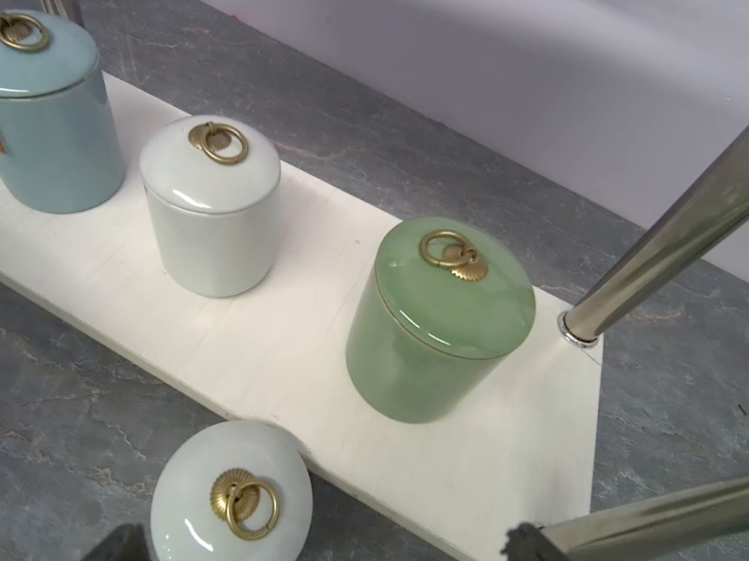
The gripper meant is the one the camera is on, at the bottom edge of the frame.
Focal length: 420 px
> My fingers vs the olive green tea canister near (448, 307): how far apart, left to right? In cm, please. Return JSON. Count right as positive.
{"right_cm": 5.6}
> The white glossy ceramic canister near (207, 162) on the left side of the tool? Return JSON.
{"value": true}
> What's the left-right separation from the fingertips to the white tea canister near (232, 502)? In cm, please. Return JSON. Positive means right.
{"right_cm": -4.0}
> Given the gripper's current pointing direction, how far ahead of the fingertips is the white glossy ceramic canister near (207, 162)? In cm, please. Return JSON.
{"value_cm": 16.1}
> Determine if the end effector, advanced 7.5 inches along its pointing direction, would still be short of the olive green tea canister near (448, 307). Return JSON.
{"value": false}
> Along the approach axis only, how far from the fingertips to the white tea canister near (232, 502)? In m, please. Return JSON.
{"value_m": 0.068}
